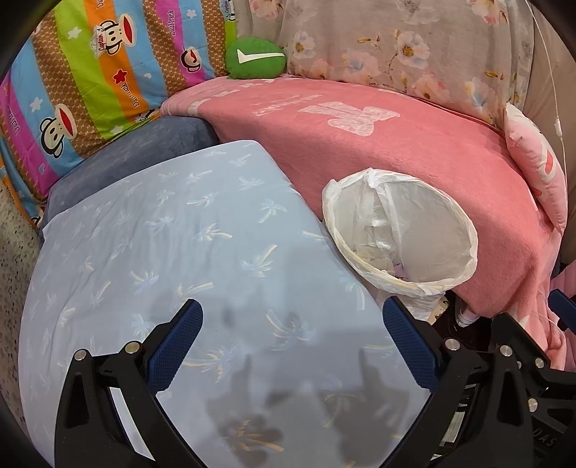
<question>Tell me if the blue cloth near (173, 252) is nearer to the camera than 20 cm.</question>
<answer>No.</answer>
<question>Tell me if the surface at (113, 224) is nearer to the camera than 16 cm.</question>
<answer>No.</answer>
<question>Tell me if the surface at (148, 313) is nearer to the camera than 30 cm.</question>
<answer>Yes.</answer>
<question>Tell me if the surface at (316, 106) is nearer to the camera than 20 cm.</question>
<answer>No.</answer>
